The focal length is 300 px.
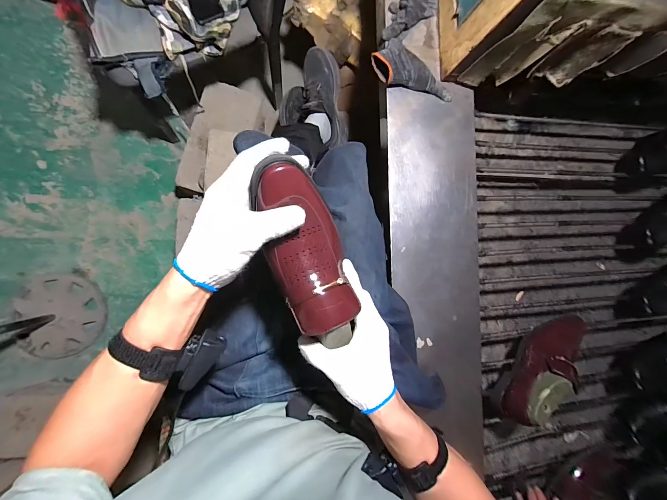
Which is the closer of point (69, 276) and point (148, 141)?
point (69, 276)

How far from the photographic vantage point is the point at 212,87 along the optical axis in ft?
3.469

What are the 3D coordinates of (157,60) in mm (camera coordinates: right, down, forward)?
(-442, -477, 759)

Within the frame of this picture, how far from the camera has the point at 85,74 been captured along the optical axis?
1.144 meters

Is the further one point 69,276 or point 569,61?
point 69,276

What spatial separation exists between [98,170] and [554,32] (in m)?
1.419

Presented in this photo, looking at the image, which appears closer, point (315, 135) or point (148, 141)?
point (315, 135)

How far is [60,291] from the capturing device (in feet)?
3.438

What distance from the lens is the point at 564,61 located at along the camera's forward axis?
0.574 metres

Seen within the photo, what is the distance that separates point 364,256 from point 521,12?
0.449m

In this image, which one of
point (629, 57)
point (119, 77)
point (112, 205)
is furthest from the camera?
point (112, 205)

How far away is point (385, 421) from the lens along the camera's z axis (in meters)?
0.363

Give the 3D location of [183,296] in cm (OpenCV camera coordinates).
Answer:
(-15.3, 4.7, 30.8)

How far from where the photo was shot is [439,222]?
665 mm

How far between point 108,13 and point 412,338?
3.365 ft

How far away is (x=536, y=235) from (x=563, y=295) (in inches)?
9.01

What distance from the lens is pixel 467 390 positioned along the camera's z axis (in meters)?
0.665

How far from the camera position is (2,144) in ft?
3.510

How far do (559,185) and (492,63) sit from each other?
0.513 meters

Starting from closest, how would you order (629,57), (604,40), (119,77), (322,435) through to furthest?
(322,435)
(604,40)
(629,57)
(119,77)

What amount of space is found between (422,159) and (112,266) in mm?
1196

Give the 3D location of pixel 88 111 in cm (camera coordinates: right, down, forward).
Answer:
(-93.7, -53.0, 115.6)

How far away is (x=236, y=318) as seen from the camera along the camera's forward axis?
18.99 inches
